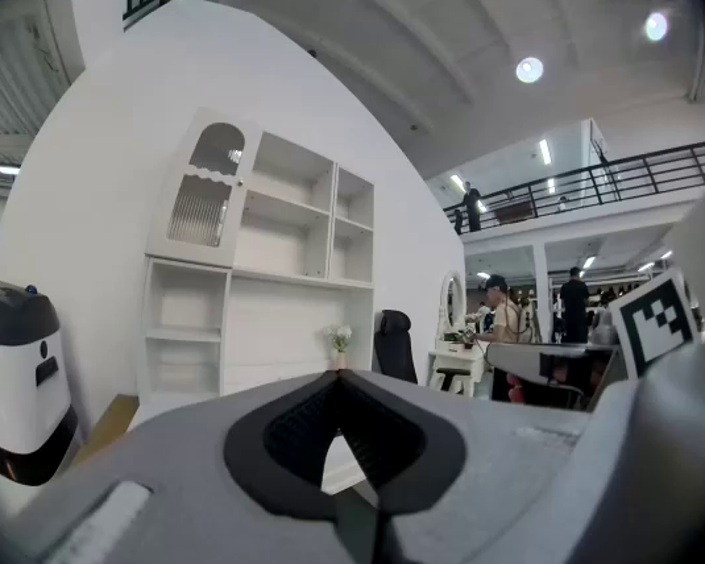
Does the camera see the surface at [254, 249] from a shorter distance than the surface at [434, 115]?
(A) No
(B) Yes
(B)
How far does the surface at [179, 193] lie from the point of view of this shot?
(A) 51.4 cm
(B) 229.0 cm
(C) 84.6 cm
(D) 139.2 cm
(A)
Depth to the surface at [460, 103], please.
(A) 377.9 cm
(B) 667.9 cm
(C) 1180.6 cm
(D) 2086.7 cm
(A)
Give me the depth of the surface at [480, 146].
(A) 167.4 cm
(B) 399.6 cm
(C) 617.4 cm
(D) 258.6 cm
(B)
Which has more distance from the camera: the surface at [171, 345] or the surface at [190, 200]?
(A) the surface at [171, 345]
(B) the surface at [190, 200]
(A)
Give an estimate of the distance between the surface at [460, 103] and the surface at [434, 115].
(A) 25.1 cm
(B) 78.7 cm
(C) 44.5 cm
(B)
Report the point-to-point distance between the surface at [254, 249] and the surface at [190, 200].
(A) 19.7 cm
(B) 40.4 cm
(B)
